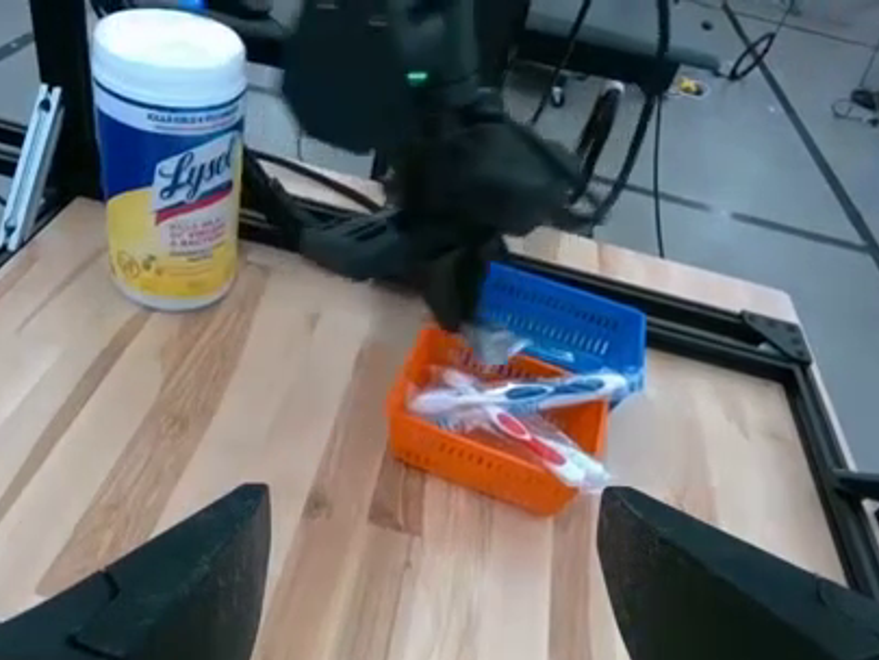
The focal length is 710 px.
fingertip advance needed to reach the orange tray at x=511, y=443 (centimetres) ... 35.4
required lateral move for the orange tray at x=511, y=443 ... right
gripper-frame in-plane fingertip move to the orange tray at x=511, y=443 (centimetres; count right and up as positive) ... [8.7, -15.1]
